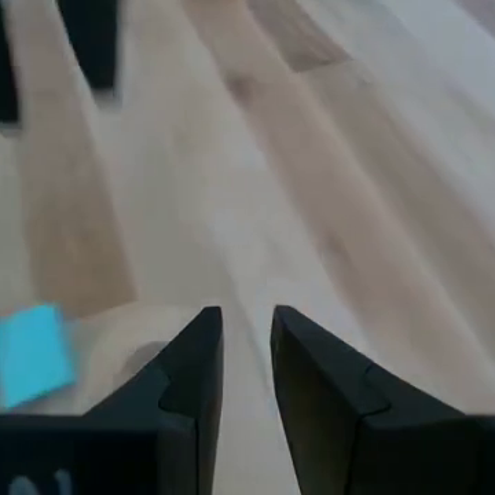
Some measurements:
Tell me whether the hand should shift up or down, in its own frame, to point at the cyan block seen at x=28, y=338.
down

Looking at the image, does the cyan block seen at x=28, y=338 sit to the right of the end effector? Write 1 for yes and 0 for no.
0

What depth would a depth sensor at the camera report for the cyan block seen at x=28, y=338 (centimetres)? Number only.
17.3

